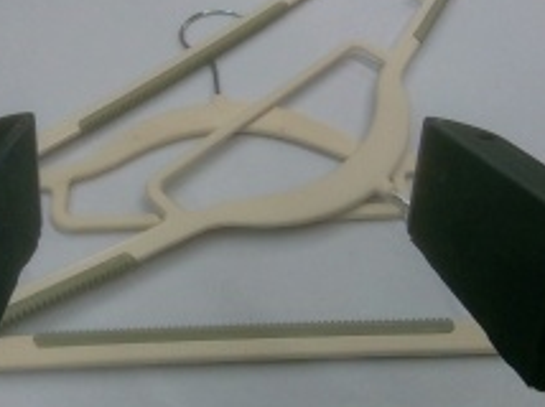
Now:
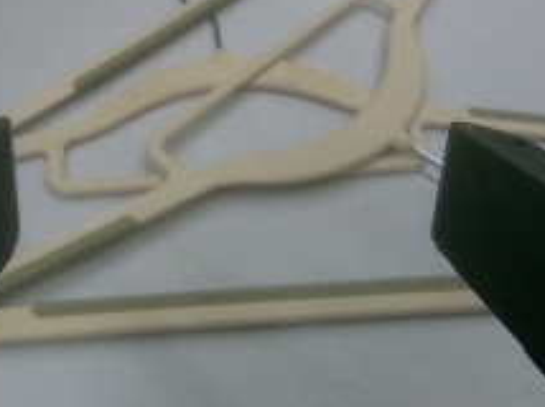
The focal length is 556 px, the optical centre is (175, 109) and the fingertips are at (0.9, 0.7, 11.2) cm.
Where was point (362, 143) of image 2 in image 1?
[349, 190]
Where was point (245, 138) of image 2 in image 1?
[240, 181]
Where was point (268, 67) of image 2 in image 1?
[263, 113]
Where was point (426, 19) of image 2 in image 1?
[414, 71]
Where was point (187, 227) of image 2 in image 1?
[181, 265]
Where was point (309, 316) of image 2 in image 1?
[292, 354]
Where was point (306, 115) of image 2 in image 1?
[297, 161]
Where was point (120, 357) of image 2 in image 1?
[114, 388]
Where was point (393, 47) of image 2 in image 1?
[381, 97]
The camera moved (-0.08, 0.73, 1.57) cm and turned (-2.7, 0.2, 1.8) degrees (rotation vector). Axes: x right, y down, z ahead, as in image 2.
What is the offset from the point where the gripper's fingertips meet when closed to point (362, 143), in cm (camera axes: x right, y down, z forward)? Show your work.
Same point in image 1: (349, 190)
Lens distortion: small
With the camera's turn undone = (349, 190) rotated by (2.7, -0.2, -1.8) degrees = (348, 158)
Parallax in y = 158 - 143 = 15 px
Pixels from centre = 158 - 109 = 49 px
Depth = (focal length * move down - pixels from centre * move ahead) / parallax = (556 * 0.73 - 49 * 1.57) / 15 = (405.88 - 76.93) / 15 = 328.95 / 15 = 21.9 cm
Right of the camera = (x - centre x) * depth / focal length = (362 - 175) * 21.9 / 556 = 7.4 cm
Down from the camera = (y - centre y) * depth / focal length = (143 - 109) * 21.9 / 556 = 1.3 cm
From the fingertips = (right, down, depth) - fingertips = (7.4, 1.3, 21.9) - (0.9, 0.7, 11.2) = (6.5, 0.6, 10.7) cm
Between the fingers? no
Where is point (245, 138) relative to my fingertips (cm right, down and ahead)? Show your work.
Same point in image 1: (240, 181)
Lens distortion: small
With the camera's turn undone = (240, 181) rotated by (2.7, -0.2, -1.8) degrees = (240, 152)
Parallax in y = 152 - 138 = 14 px
Pixels from centre = 152 - 109 = 43 px
Depth = (focal length * move down - pixels from centre * move ahead) / parallax = (556 * 0.73 - 43 * 1.57) / 14 = (405.88 - 67.51) / 14 = 338.37 / 14 = 24.2 cm
Right of the camera = (x - centre x) * depth / focal length = (245 - 175) * 24.2 / 556 = 3.0 cm
Down from the camera = (y - centre y) * depth / focal length = (138 - 109) * 24.2 / 556 = 1.3 cm
From the fingertips = (right, down, depth) - fingertips = (3.0, 1.3, 24.2) - (0.9, 0.7, 11.2) = (2.1, 0.6, 13.0) cm
Between the fingers? no
